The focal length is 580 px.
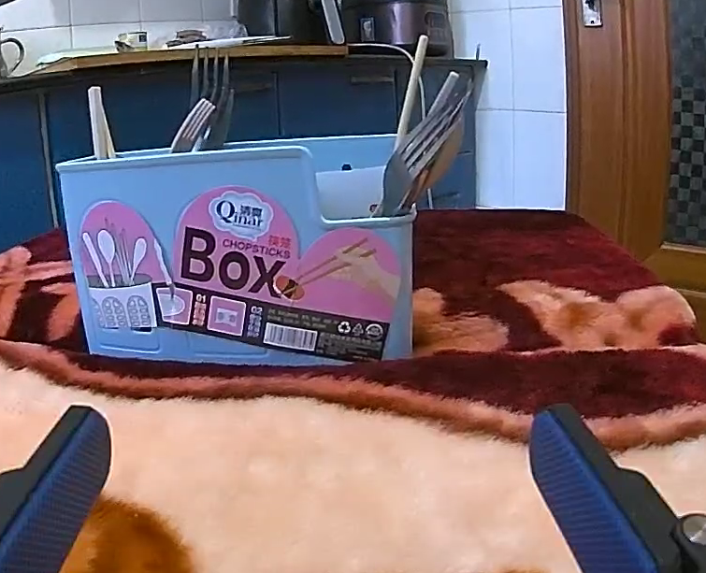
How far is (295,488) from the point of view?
0.650 ft

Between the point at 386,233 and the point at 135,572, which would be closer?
the point at 135,572

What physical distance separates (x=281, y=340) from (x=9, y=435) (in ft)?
0.468

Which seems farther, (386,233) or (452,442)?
(386,233)

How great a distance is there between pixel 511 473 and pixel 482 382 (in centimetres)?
6.7

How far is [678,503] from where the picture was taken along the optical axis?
0.169m

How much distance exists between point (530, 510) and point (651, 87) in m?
1.353

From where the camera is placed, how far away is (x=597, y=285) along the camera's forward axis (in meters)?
0.367

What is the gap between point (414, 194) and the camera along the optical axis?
0.876ft

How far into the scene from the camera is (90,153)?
2.639ft

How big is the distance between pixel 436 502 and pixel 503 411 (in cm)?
6.4

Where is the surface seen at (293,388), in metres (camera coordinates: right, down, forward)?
(-0.028, 0.048, 0.264)

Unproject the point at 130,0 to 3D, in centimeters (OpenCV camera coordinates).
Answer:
(-56.0, -72.5, 125.0)

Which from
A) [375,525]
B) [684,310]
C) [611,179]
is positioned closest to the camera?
[375,525]

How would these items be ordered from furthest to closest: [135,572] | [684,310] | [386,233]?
[684,310] > [386,233] > [135,572]

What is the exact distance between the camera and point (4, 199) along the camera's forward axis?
0.715 m

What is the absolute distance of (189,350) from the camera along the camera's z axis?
29.6 cm

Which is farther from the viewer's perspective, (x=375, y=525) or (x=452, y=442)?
(x=452, y=442)

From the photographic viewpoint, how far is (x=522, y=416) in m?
0.234

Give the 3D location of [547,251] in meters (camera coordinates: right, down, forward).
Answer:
(0.156, -0.026, 0.442)

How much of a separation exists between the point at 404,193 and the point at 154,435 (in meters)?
0.155

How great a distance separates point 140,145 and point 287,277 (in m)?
0.700

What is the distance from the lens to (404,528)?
176 mm
